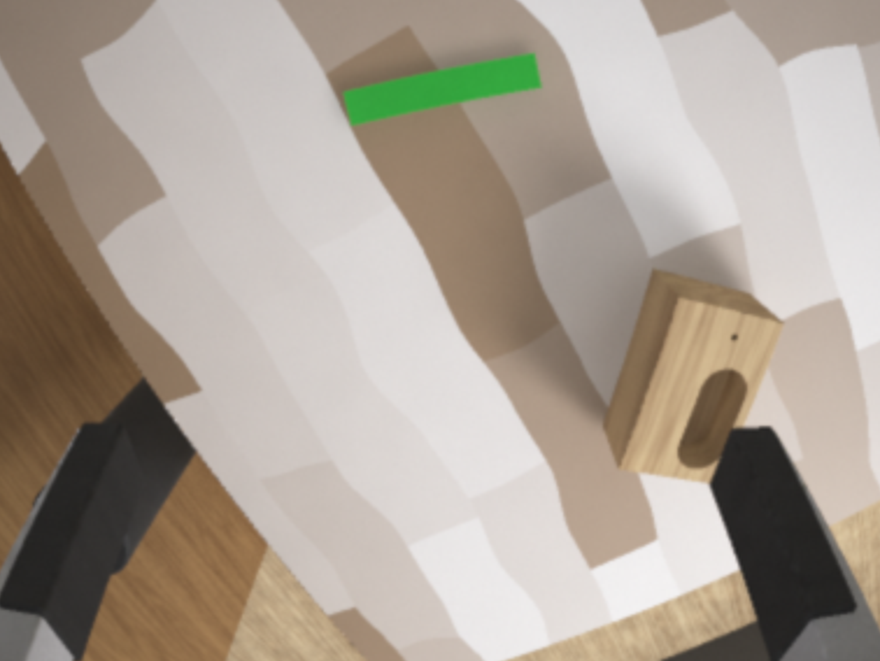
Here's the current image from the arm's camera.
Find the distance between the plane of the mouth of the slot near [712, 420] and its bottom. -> 0.03 metres
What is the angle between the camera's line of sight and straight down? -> 21°
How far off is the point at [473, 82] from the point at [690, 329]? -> 0.17 metres
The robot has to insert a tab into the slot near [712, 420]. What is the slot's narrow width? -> 0.03 metres
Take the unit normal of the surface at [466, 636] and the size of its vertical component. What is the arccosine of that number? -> 0°
